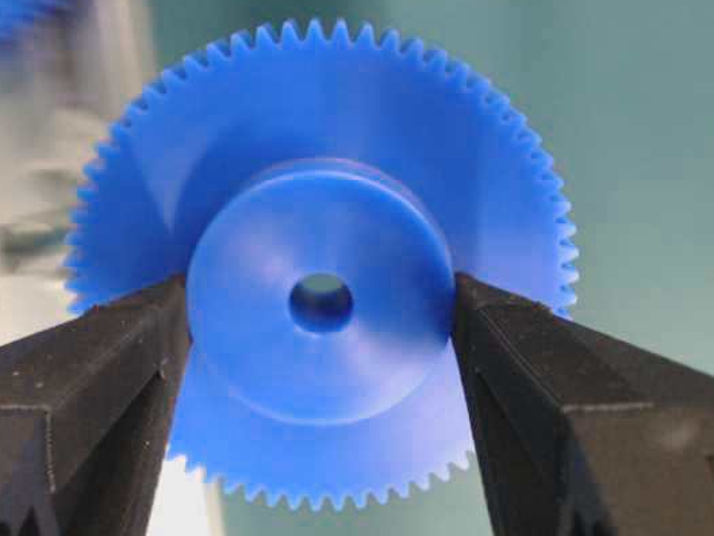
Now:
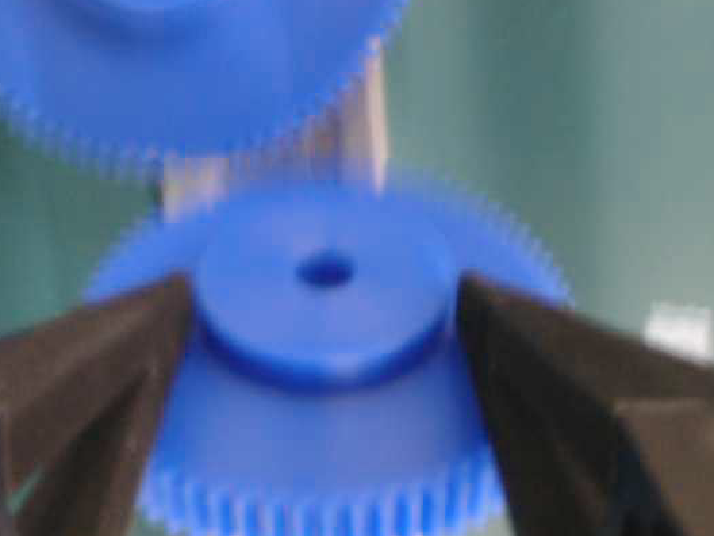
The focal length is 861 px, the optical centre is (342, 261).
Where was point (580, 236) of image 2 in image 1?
hidden
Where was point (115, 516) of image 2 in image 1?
on the gripper
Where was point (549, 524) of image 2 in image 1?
on the gripper
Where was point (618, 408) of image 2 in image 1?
on the gripper
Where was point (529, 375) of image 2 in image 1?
on the gripper
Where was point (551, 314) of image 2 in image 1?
on the gripper
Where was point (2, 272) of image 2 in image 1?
out of view
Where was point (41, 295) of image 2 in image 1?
out of view
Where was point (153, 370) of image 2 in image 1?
on the gripper
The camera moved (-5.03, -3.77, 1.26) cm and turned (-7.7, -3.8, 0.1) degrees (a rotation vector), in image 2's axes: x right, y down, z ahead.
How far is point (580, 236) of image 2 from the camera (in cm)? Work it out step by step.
Same point in image 1: hidden, so can't triangulate
Depth ~ 24.1 cm
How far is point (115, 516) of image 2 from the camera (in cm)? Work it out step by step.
Same point in image 1: it moves with the camera, so can't triangulate
Depth ~ 13.4 cm
